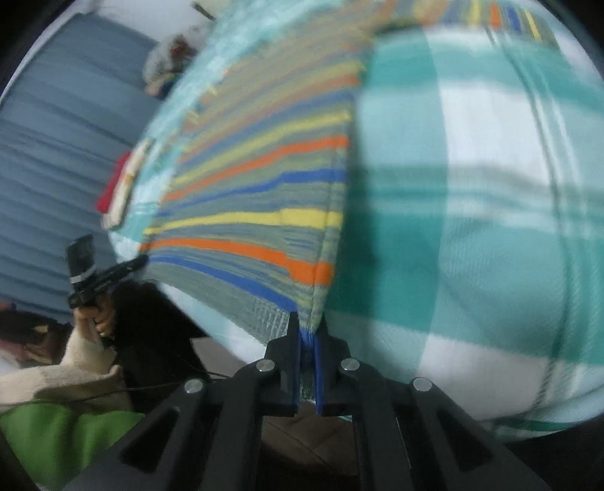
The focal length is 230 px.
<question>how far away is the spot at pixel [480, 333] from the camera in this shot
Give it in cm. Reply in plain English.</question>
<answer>The camera is separated from the spot at pixel [480, 333] by 9.4 centimetres.</answer>
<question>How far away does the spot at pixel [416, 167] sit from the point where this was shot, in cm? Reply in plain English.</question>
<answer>The camera sees the spot at pixel [416, 167] at a depth of 12.8 centimetres.</answer>
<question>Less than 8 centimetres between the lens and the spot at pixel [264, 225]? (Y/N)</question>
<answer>N</answer>
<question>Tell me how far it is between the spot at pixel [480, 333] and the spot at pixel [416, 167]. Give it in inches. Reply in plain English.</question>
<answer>A string stretched from the spot at pixel [480, 333] to the spot at pixel [416, 167] would measure 4.2 inches.</answer>
